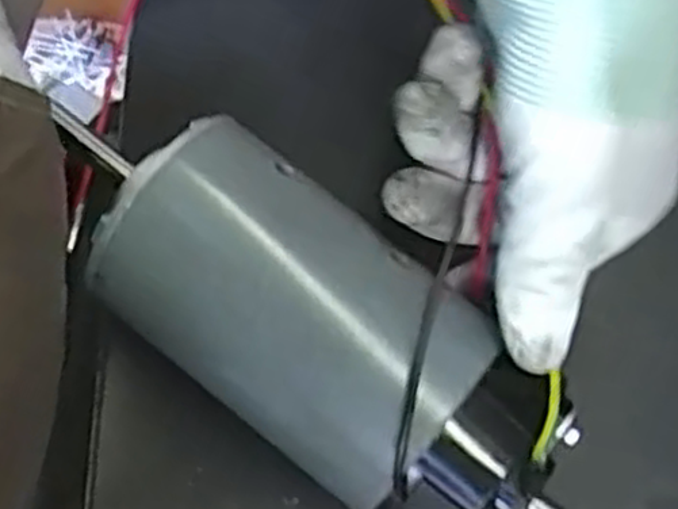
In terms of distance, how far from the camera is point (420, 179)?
1.017 feet

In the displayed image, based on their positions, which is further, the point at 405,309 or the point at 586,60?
the point at 405,309

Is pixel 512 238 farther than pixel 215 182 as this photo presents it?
No

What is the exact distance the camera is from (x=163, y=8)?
0.407 m

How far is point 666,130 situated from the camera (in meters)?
0.267

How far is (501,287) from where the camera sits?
297 mm

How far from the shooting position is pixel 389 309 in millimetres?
316

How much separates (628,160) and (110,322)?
0.650ft

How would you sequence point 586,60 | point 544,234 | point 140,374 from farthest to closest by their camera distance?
1. point 140,374
2. point 544,234
3. point 586,60

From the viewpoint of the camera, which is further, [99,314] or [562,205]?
[99,314]

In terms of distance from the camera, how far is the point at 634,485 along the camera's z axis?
0.367 metres

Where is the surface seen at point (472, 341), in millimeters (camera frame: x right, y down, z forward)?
(43, 28, 312)

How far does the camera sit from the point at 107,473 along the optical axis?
361mm

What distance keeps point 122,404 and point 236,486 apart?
5.3 cm

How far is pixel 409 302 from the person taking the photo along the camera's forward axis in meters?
0.318

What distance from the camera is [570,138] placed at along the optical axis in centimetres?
26.2

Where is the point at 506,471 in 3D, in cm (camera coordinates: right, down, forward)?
(5.1, 6.6, 29.7)

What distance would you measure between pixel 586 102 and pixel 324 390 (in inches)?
4.93

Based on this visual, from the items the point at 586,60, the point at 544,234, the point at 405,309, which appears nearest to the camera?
the point at 586,60

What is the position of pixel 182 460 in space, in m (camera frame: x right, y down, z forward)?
(-0.059, 0.078, 0.361)

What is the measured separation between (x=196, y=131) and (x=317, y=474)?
0.404 ft

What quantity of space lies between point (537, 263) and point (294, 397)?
0.305ft

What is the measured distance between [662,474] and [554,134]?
169 mm
